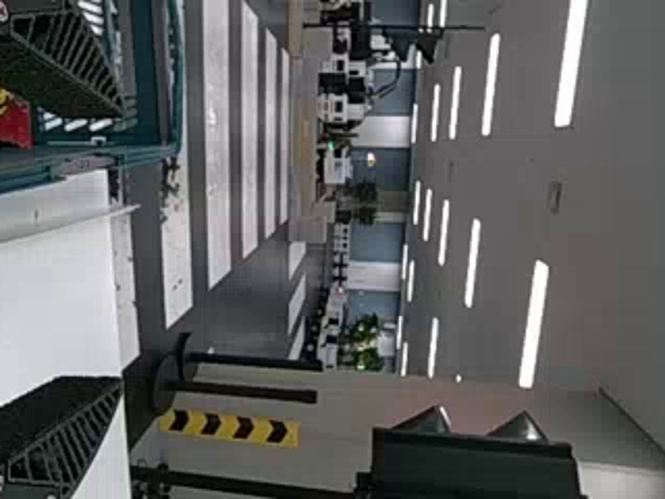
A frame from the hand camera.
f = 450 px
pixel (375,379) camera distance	3.07 m
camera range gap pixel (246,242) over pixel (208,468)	1.69 m
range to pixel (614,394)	2.94 m
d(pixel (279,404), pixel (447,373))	5.49 m
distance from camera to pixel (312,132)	7.19 m
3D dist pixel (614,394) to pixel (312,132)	5.48 m
